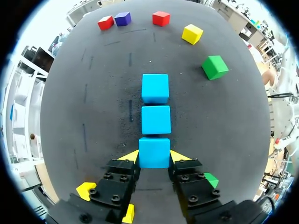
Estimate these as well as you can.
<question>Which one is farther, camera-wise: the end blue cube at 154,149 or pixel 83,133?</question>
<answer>Pixel 83,133.</answer>
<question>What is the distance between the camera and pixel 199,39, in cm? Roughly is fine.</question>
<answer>15 cm.</answer>
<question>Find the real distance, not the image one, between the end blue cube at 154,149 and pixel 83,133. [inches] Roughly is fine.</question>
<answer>5 in.</answer>
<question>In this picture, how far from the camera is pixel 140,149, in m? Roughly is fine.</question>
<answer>0.09 m.</answer>
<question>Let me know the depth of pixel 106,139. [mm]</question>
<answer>128 mm.</answer>
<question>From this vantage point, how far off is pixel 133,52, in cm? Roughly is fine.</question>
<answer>15 cm.</answer>
